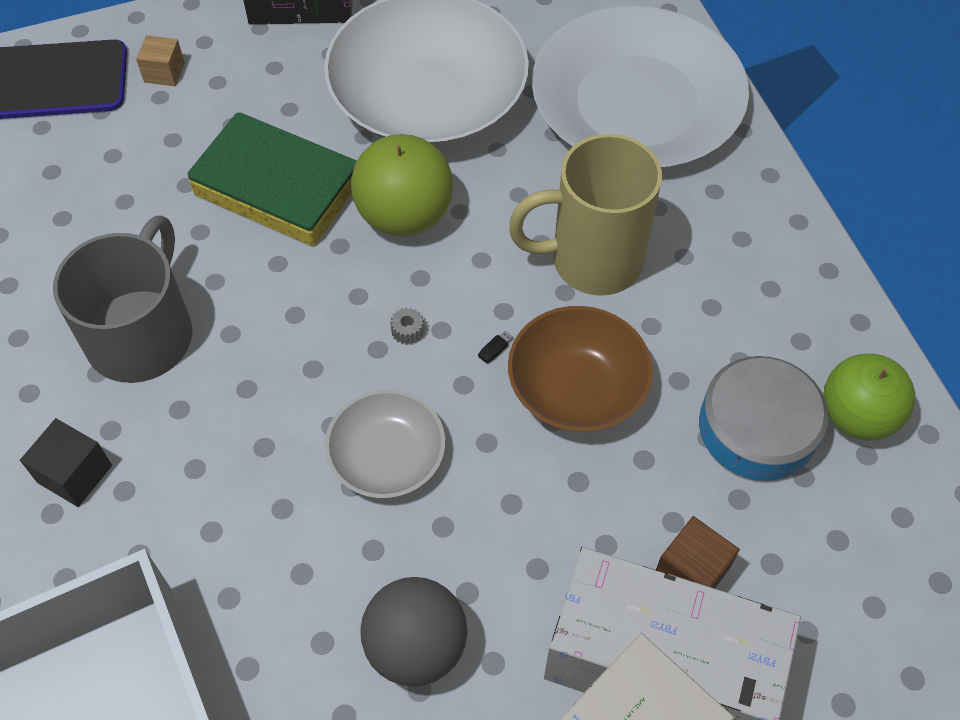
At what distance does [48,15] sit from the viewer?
200.4 centimetres

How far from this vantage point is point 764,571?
799 mm

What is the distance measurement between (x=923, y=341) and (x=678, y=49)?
2.751ft

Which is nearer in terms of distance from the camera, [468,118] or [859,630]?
[859,630]

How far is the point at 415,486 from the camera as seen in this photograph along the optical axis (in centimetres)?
81.0

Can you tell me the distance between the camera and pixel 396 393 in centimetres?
84.6

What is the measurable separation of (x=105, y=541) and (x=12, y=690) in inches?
4.33

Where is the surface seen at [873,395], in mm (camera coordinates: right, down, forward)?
(266, 24, 805)

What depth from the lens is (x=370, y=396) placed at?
33.28 inches

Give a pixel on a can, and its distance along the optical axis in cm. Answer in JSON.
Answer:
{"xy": [763, 418], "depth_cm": 81.7}

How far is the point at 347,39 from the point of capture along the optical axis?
1.00 metres

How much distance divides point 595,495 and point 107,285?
392mm

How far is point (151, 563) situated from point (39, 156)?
1.358ft

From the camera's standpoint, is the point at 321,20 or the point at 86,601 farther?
the point at 321,20

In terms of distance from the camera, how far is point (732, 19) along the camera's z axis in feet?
6.57

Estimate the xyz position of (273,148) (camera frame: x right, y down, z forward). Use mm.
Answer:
(-164, -168, 947)

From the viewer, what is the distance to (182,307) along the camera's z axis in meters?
0.86

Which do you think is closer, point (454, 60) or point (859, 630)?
point (859, 630)
